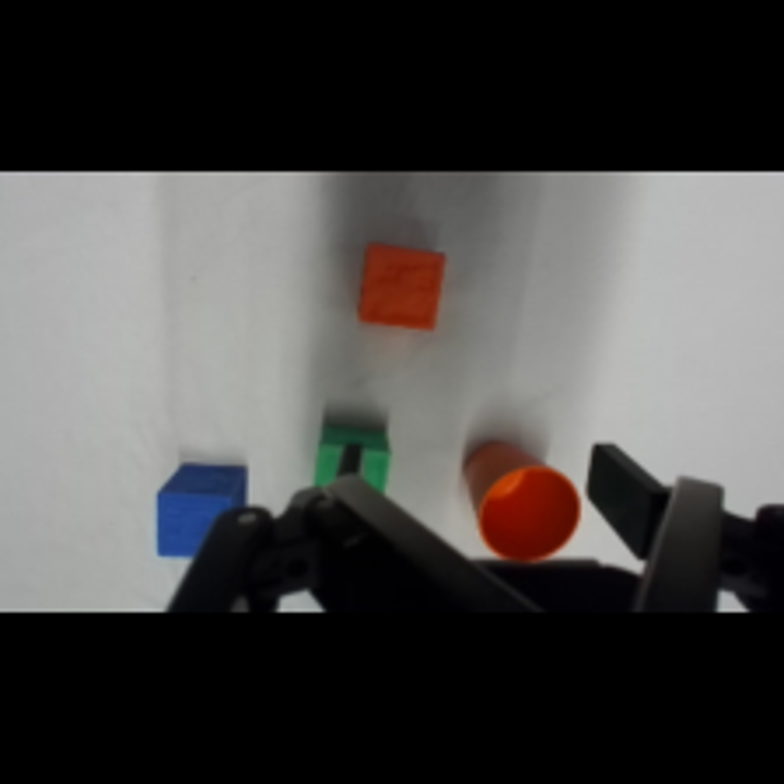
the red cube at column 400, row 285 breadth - 5 centimetres
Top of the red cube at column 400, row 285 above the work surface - 5 centimetres
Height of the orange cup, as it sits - 8 centimetres
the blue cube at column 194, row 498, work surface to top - 5 centimetres
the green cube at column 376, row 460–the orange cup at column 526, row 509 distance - 14 centimetres
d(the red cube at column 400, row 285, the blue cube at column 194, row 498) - 22 centimetres
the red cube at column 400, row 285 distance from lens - 30 centimetres
